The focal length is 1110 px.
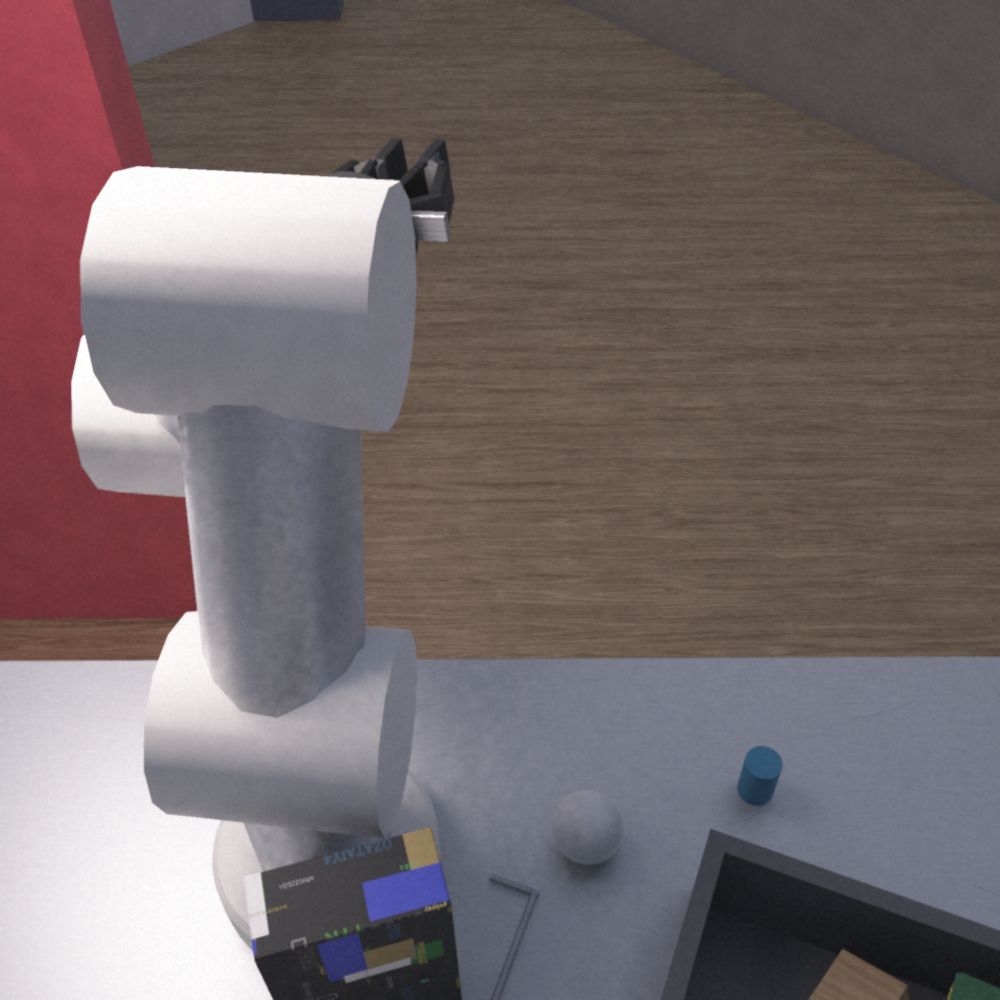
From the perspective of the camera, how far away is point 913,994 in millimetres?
615

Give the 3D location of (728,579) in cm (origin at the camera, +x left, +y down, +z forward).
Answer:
(-39.2, 13.6, 190.0)

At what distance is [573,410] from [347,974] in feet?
5.75

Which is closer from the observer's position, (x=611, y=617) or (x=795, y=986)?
(x=795, y=986)

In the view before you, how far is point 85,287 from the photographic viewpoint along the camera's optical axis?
413 mm

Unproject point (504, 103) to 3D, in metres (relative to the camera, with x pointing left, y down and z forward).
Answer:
(-0.012, -1.084, 3.027)

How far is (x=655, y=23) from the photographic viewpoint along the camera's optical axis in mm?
3217

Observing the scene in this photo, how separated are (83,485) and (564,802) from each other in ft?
3.84

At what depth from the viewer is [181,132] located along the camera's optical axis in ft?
9.66

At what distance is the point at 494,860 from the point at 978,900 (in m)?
0.29

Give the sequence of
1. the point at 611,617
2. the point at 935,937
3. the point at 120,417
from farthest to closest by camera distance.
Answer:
the point at 611,617
the point at 935,937
the point at 120,417

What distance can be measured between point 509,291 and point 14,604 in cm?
121.4

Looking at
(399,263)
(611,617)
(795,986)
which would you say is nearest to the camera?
(399,263)

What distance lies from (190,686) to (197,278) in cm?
19.8

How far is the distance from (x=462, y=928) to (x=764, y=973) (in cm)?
17.3

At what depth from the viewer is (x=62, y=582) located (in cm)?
178.5

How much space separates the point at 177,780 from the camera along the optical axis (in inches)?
20.09

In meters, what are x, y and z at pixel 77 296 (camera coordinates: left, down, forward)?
(0.521, -0.251, 1.366)

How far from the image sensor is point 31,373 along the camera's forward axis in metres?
1.46

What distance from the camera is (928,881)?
66.1 centimetres

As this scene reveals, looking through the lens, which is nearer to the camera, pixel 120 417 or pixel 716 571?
pixel 120 417

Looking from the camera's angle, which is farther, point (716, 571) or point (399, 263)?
point (716, 571)

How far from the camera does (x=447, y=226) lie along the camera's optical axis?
69.5 centimetres
